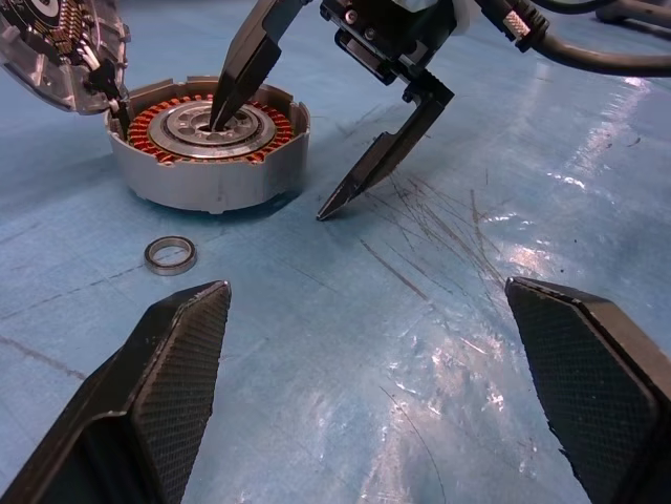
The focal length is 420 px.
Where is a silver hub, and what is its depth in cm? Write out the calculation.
Location: (180, 130)
Edge pixels: (149, 130), (275, 130)
Apparent span = 275 - 149 = 126 px
Physical span ≈ 5.9 cm
Distance = focal length × physical span / apparent span = 420 × 5.9 / 126 = 19.7 cm
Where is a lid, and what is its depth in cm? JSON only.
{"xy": [61, 46], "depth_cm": 17.6}
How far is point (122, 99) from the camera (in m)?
0.20
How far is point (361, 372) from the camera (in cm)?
14.1
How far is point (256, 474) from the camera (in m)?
0.11
